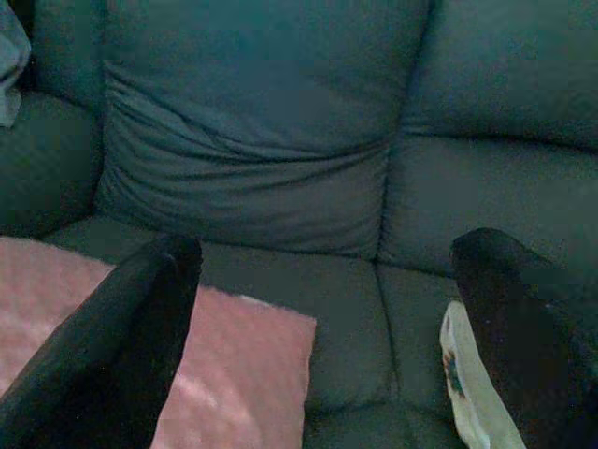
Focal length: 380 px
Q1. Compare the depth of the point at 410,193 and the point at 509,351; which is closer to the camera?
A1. The point at 509,351.

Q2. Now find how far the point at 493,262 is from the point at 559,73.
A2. About 60.0 centimetres.

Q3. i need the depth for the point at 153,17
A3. About 54.0 centimetres.

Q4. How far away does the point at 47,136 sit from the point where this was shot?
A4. About 57.7 centimetres.

